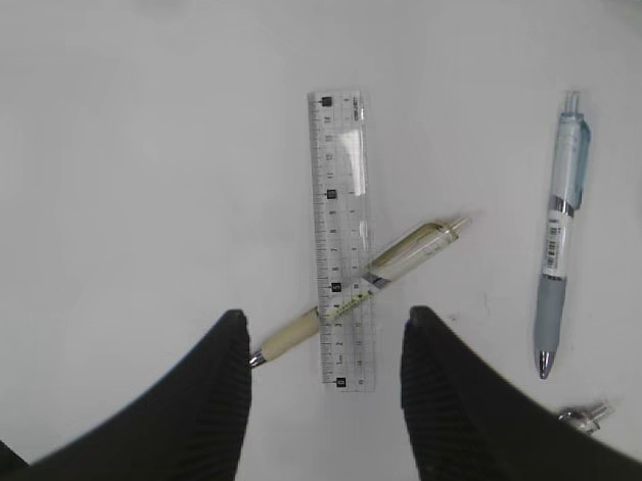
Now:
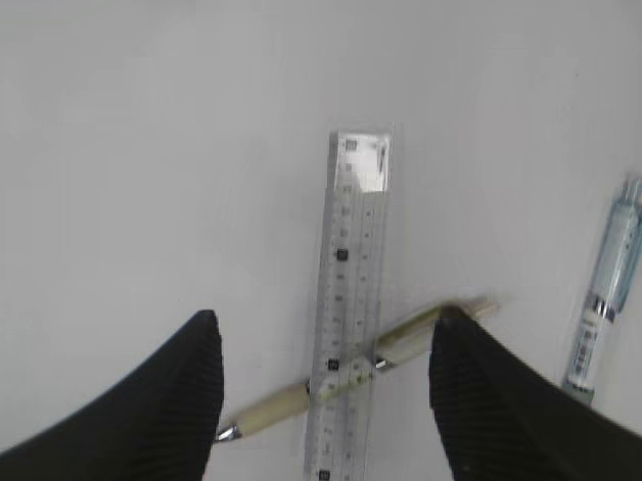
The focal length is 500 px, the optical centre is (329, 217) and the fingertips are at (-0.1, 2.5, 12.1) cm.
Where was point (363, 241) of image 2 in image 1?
[348, 179]
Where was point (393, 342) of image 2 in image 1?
[386, 262]
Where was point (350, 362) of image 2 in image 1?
[350, 283]
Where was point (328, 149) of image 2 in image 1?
[307, 107]
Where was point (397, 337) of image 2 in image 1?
[389, 257]
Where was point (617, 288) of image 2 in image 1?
[572, 186]
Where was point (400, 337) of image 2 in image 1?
[391, 257]
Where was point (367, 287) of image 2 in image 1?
[357, 218]
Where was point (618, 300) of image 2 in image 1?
[575, 197]
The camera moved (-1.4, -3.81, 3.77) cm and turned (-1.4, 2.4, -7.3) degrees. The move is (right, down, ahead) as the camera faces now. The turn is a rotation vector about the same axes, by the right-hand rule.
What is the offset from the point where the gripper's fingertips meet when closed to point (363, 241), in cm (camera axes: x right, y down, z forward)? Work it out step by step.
In image 1: (348, 179)
Lens distortion: small
With the camera's turn undone = (348, 179) rotated by (1.4, -2.4, 7.3) degrees = (333, 168)
Parallax in y = 168 - 241 = -73 px
Pixels from centre = 168 - 217 = -49 px
Depth = (focal length * move down - pixels from centre * move ahead) / parallax = (500 * (-3.81) - (-49) * 3.77) / (-73) = (-1905 - (-184.73)) / (-73) = -1720.27 / (-73) = 23.6 cm
Right of the camera = (x - centre x) * depth / focal length = (363 - 329) * 23.6 / 500 = 1.6 cm
Down from the camera = (y - centre y) * depth / focal length = (241 - 217) * 23.6 / 500 = 1.1 cm
Offset = (right, down, depth) - fingertips = (1.6, 1.1, 23.6) - (-0.1, 2.5, 12.1) = (1.7, -1.4, 11.5) cm
Would closing now pinch that exact spot? no
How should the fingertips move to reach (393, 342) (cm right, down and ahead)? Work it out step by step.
In image 1: (386, 262)
Lens distortion: small
With the camera's turn undone = (386, 262) rotated by (1.4, -2.4, 7.3) degrees = (359, 255)
Parallax in y = 255 - 342 = -87 px
Pixels from centre = 255 - 217 = 38 px
Depth = (focal length * move down - pixels from centre * move ahead) / parallax = (500 * (-3.81) - 38 * 3.77) / (-87) = (-1905 - 143.26) / (-87) = -2048.26 / (-87) = 23.5 cm
Right of the camera = (x - centre x) * depth / focal length = (393 - 329) * 23.5 / 500 = 3.0 cm
Down from the camera = (y - centre y) * depth / focal length = (342 - 217) * 23.5 / 500 = 5.9 cm
Offset = (right, down, depth) - fingertips = (3.0, 5.9, 23.5) - (-0.1, 2.5, 12.1) = (3.1, 3.4, 11.4) cm
Would closing now pinch that exact spot? no
